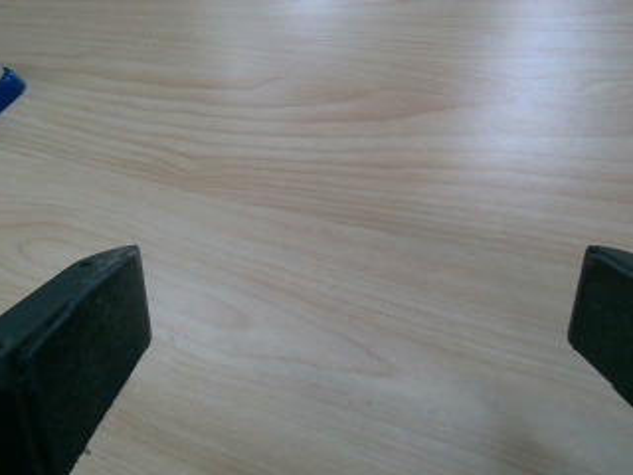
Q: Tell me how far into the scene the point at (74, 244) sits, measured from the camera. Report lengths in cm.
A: 17.1 centimeters
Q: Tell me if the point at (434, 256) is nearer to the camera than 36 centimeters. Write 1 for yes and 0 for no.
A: 1
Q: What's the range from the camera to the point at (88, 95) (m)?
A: 0.239 meters
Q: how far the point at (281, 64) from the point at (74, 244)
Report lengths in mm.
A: 139 millimeters
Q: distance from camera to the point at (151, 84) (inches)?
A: 9.4 inches
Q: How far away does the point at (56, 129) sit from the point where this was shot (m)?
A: 0.222 meters
